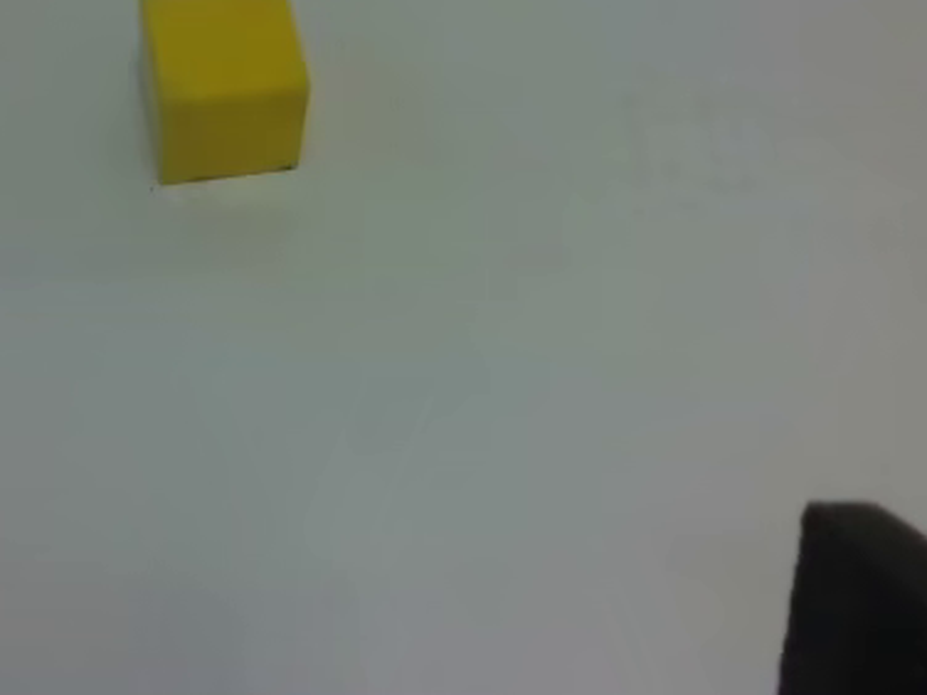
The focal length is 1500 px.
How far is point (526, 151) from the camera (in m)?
0.426
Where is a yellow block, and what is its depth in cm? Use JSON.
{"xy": [223, 55], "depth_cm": 38.7}
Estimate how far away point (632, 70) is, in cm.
44.3
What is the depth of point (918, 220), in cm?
41.9
